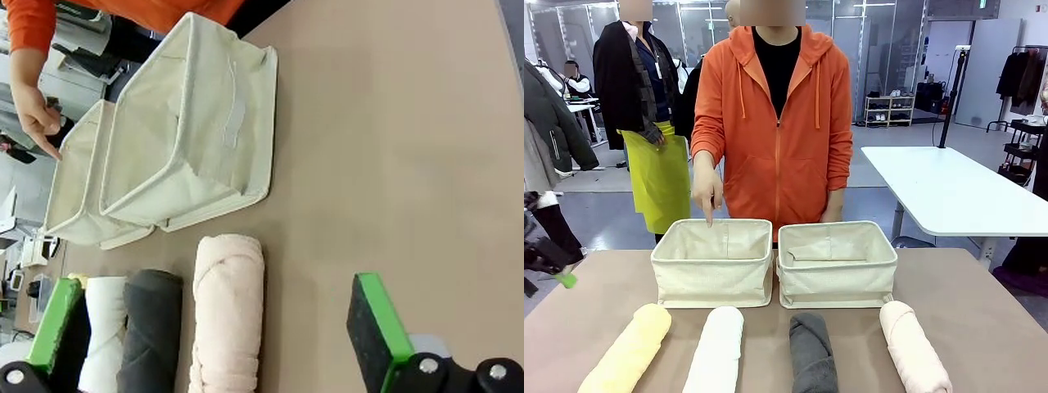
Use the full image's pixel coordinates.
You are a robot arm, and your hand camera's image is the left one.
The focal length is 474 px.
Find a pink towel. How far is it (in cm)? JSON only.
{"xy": [227, 332], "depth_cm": 46.7}
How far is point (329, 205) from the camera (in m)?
0.473
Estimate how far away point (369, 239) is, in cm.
41.7
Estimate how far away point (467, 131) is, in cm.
35.6
